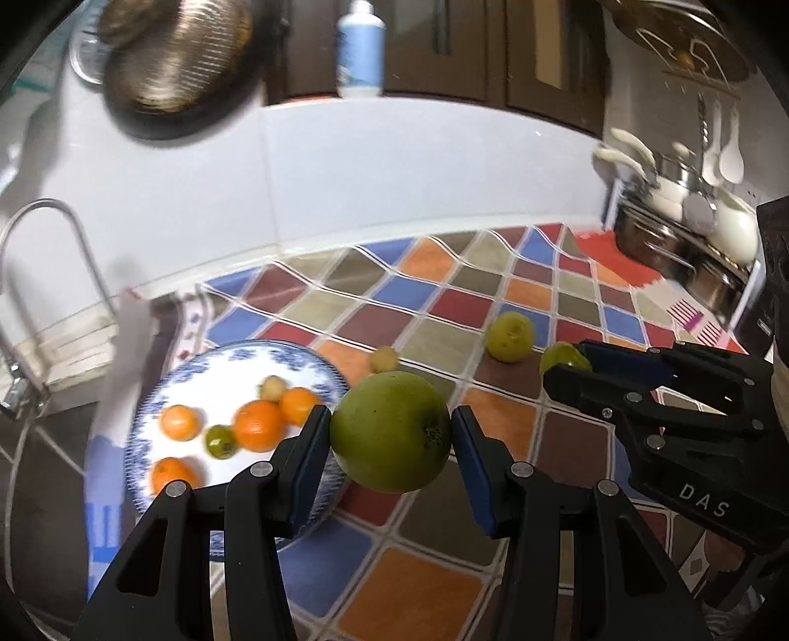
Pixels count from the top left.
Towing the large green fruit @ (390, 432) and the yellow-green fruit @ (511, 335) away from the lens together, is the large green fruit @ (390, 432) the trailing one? yes
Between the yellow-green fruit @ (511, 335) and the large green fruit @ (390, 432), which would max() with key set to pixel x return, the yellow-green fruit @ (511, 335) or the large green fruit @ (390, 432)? the yellow-green fruit
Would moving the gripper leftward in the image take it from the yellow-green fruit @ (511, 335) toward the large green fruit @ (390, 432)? yes
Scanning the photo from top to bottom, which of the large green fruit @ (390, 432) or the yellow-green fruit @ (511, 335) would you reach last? the large green fruit
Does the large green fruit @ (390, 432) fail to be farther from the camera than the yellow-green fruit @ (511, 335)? yes
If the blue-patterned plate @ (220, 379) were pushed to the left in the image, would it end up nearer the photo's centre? no
